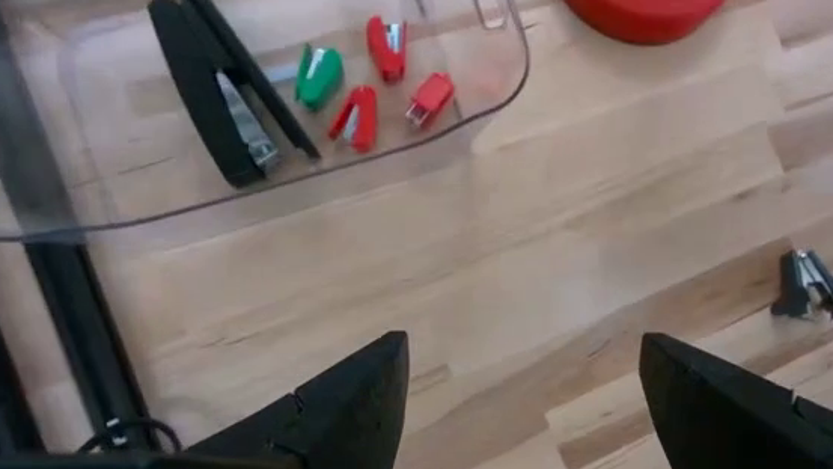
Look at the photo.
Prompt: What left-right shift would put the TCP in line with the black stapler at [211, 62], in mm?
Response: Roughly 168 millimeters to the left.

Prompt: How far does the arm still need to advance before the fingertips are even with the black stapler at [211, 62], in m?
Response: 0.209 meters ahead.

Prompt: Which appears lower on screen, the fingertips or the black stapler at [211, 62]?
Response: In the image, the fingertips appear lower than the black stapler at [211, 62].

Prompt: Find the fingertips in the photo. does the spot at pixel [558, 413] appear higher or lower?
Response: The spot at pixel [558, 413] is lower in the photo.

